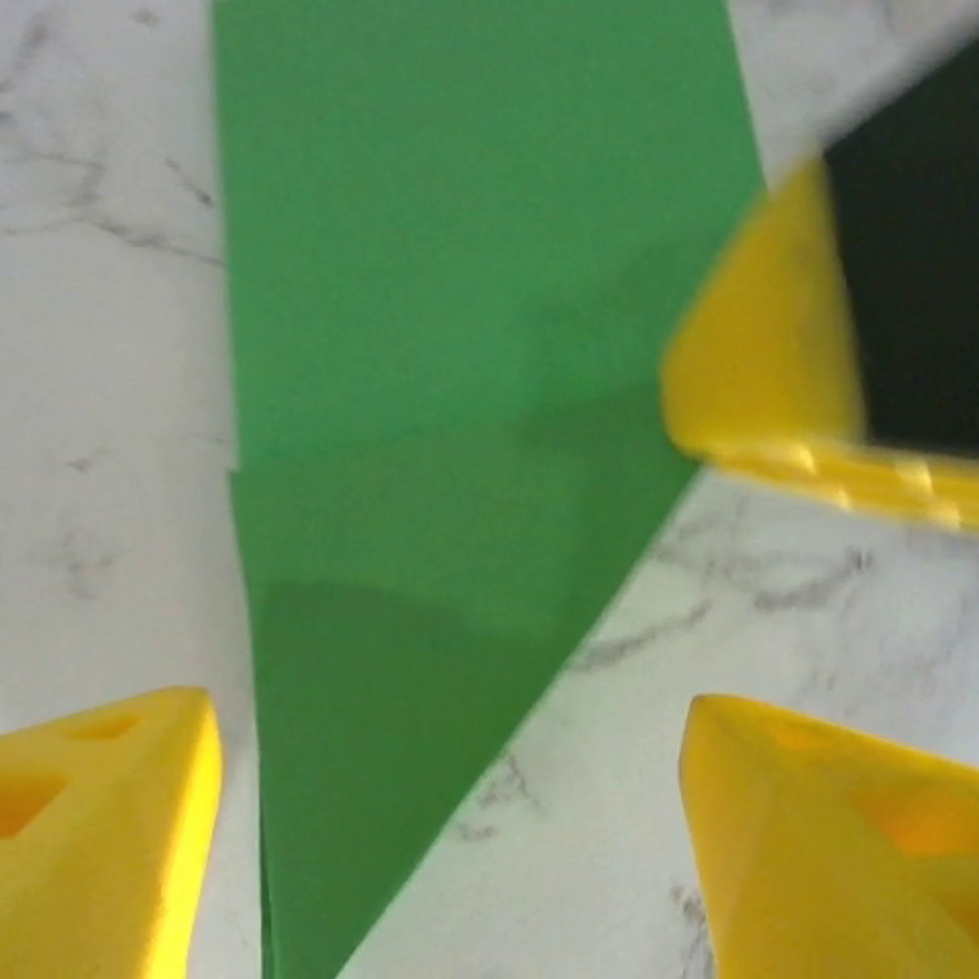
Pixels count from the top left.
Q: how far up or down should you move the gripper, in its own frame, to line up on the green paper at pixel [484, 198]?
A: 4.4 cm up
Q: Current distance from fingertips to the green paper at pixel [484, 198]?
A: 11.1 cm
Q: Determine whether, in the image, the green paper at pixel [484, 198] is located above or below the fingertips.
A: above
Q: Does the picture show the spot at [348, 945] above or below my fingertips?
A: below
